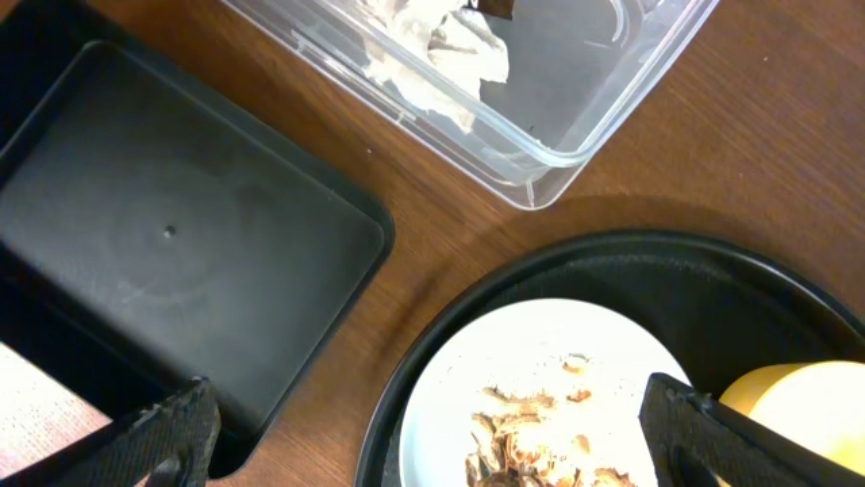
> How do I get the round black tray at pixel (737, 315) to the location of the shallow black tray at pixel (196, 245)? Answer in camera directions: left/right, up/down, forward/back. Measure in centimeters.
left: 35.9 cm / up: 4.7 cm / back: 0.1 cm
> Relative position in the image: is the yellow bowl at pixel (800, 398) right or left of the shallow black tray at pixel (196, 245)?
right
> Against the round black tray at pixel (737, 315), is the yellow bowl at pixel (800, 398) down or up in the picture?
down
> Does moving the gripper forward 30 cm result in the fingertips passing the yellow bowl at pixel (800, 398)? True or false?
true
